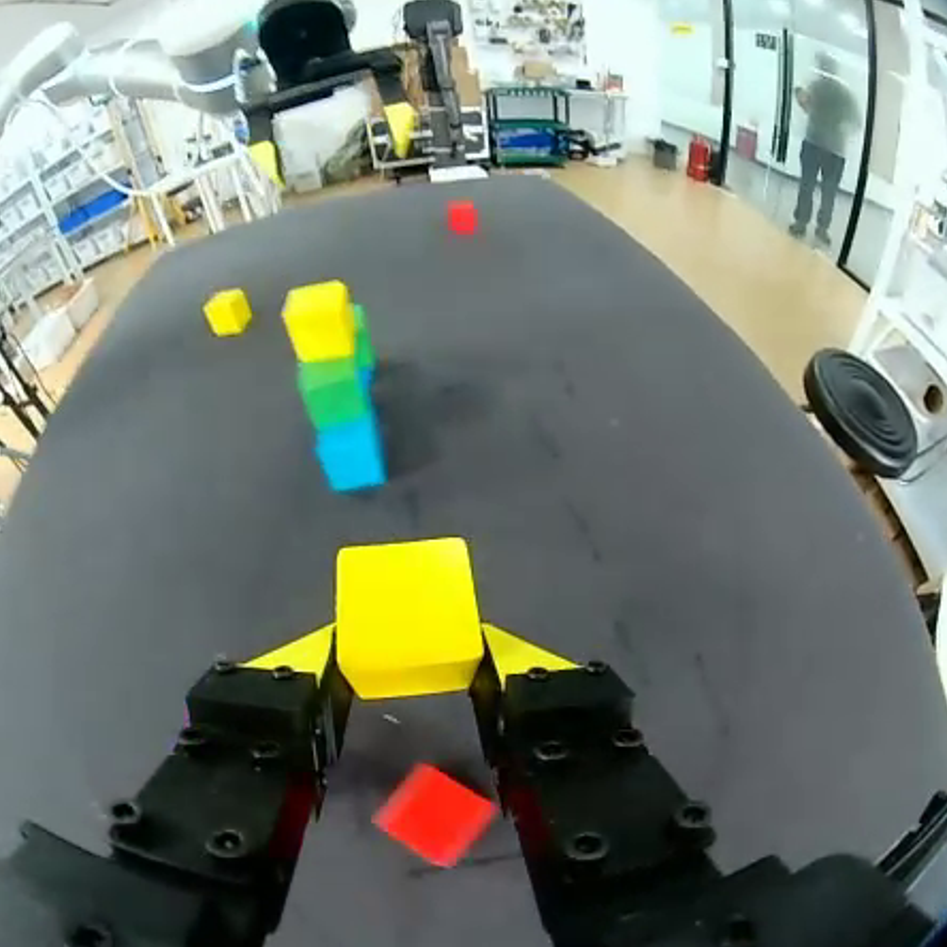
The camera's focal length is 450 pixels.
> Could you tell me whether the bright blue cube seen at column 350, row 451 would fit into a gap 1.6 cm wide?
No
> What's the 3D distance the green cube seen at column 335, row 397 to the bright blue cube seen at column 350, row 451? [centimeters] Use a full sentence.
The segment joining the green cube seen at column 335, row 397 and the bright blue cube seen at column 350, row 451 has a length of 2.9 cm.
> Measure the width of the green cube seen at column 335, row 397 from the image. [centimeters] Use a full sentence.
Width-wise, the green cube seen at column 335, row 397 comes in at 3.2 cm.
